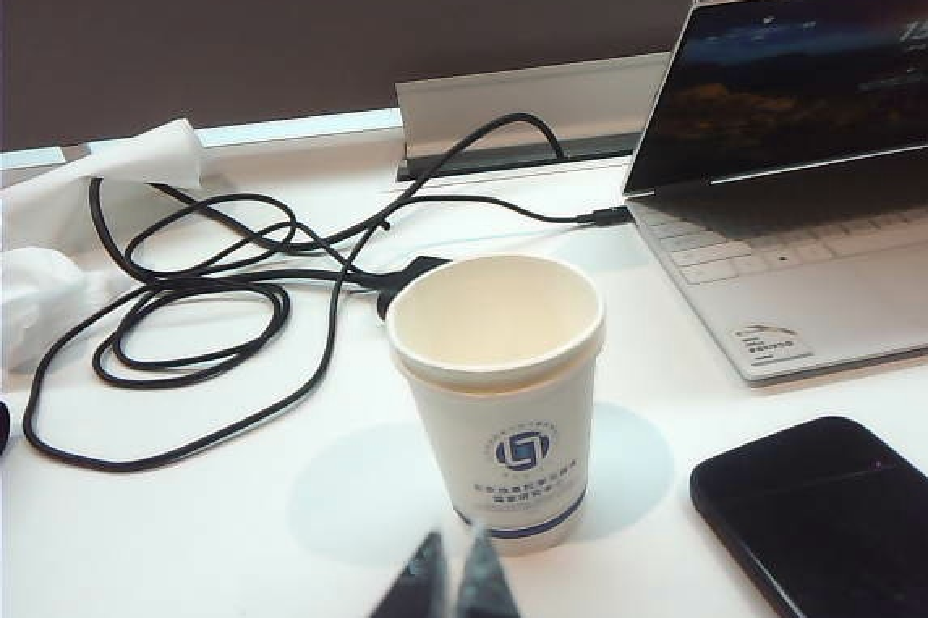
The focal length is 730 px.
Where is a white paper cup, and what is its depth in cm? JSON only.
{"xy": [498, 392], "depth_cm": 22.2}
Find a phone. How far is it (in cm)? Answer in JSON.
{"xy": [865, 531], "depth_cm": 25.6}
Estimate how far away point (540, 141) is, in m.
0.641
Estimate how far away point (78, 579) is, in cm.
28.4
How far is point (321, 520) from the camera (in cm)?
29.9
